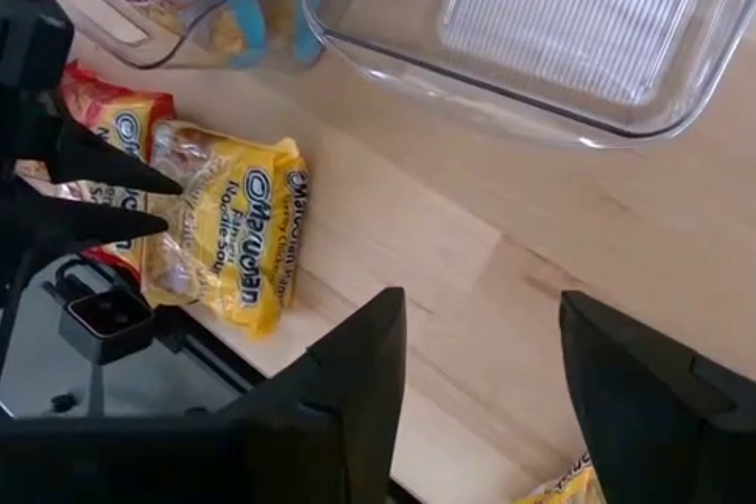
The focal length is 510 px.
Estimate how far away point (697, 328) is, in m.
0.26
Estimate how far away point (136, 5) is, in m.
0.27
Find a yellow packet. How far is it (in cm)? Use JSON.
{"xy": [220, 259], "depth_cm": 33.2}
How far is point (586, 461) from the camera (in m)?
0.25
